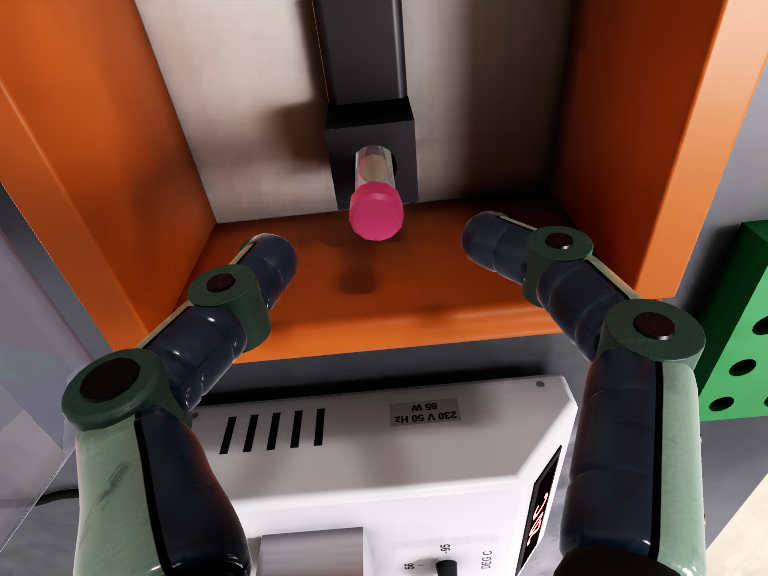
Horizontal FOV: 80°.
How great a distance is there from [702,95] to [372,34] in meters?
0.081

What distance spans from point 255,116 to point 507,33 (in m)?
0.083

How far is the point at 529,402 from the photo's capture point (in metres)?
0.237

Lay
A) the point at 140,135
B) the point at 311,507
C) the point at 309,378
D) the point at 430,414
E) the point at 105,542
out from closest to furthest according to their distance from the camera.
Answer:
the point at 105,542
the point at 140,135
the point at 311,507
the point at 430,414
the point at 309,378

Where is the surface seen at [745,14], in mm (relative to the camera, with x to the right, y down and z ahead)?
(62, -47, 79)

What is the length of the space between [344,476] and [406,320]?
0.123 metres

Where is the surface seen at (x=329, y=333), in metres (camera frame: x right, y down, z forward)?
(-0.015, 0.012, 0.124)

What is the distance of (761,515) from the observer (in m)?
2.415

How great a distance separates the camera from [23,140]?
88mm

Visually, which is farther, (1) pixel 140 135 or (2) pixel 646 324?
(1) pixel 140 135

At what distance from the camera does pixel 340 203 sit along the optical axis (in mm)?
135

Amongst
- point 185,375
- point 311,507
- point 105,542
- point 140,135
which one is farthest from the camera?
point 311,507

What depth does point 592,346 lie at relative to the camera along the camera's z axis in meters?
0.064

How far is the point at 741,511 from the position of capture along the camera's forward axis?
2377 millimetres

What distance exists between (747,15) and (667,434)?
0.078 metres

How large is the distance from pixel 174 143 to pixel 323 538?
18.7cm

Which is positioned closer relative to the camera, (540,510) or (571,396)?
(571,396)

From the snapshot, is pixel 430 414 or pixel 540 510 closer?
pixel 430 414

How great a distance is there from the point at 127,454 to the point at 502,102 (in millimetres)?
144

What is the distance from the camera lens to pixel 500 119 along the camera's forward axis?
0.154 m

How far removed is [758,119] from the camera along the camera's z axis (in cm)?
17.7

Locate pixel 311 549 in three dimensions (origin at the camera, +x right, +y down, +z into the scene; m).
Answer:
(-0.035, 0.125, 0.219)

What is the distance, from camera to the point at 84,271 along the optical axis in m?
0.107
